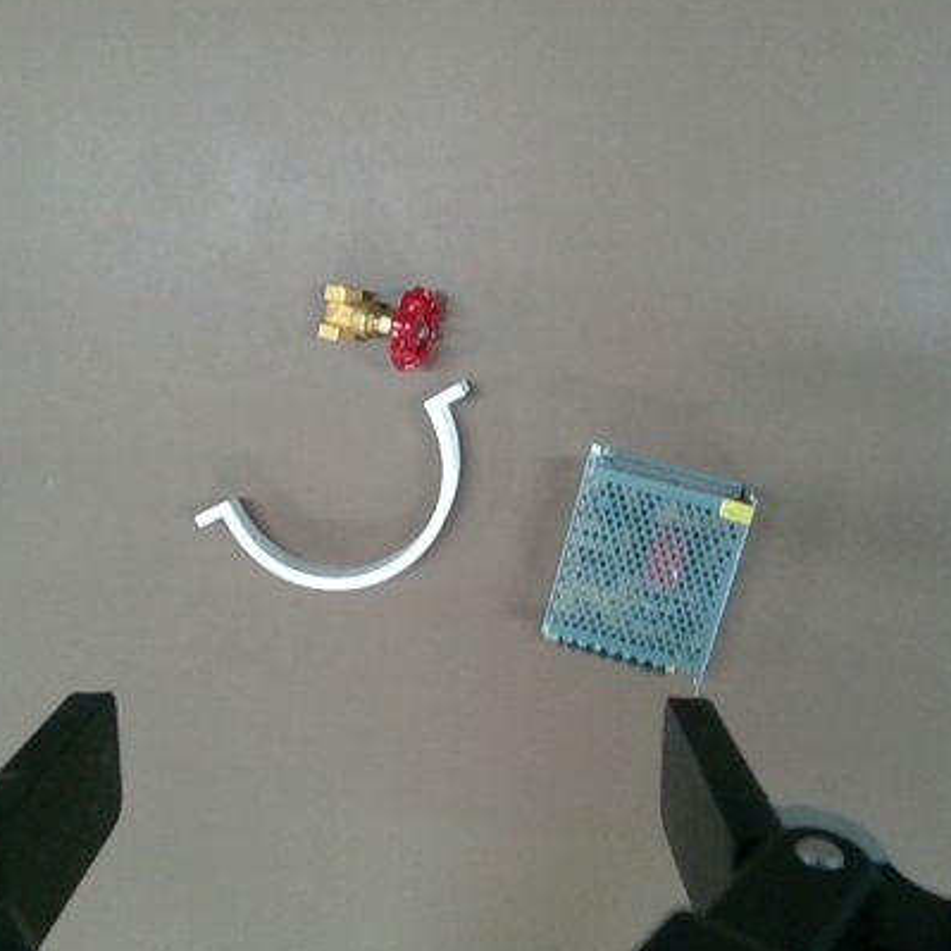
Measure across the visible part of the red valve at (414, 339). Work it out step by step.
Physical span ≈ 5.2 cm
Endpoints: (411, 371), (420, 286)
Apparent span = √((420 - 411)² + (371 - 286)²) = 85 px
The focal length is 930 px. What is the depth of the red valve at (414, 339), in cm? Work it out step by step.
Distance = focal length · physical span / apparent span = 930 · 5.2 / 85 = 56.9 cm
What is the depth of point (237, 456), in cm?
62.0
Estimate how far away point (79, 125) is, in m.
0.603
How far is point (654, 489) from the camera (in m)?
0.550
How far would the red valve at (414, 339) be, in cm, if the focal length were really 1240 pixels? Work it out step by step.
Distance = focal length · physical span / apparent span = 1240 · 5.2 / 85 = 75.9 cm
